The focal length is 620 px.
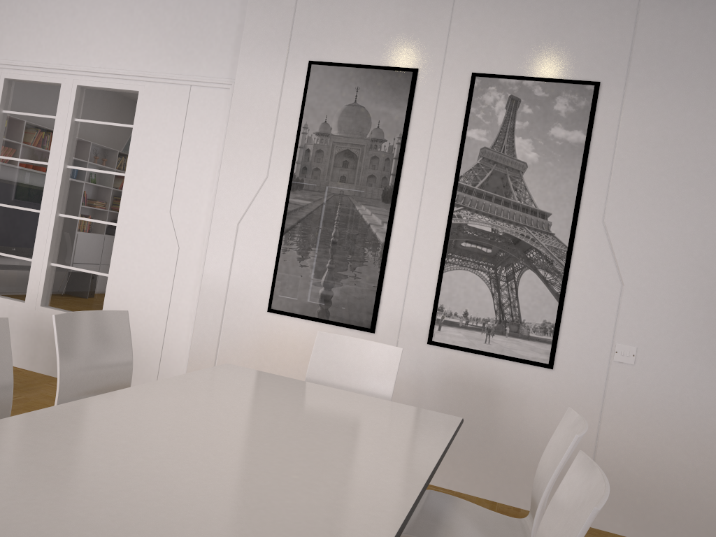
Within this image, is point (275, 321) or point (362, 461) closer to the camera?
point (362, 461)

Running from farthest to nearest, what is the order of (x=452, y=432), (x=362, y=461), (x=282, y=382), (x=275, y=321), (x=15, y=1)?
1. (x=15, y=1)
2. (x=275, y=321)
3. (x=282, y=382)
4. (x=452, y=432)
5. (x=362, y=461)

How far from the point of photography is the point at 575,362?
3754 mm

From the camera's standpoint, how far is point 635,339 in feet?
12.0

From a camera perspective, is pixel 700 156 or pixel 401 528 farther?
pixel 700 156

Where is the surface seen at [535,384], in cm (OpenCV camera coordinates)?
(109, 80, 382)

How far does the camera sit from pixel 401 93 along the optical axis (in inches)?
162

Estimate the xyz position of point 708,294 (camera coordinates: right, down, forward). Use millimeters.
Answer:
(2020, 226, 3571)

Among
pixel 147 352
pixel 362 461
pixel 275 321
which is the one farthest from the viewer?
pixel 147 352

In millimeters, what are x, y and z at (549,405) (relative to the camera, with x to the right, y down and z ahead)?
(1171, 918, 3784)

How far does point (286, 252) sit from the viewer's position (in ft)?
14.1

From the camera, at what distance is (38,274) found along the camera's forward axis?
16.7 feet

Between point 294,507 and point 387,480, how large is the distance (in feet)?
1.28

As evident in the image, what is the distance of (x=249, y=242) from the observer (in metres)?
4.40

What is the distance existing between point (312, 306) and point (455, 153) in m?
1.40

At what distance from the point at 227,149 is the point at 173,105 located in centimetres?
72

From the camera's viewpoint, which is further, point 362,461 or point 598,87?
point 598,87

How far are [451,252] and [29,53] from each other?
13.1 feet

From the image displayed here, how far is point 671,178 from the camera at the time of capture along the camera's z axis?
144 inches

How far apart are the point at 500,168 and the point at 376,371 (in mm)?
1581

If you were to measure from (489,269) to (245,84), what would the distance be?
7.13 feet

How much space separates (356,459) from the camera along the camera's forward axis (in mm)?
1988

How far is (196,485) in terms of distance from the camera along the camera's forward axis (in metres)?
1.57
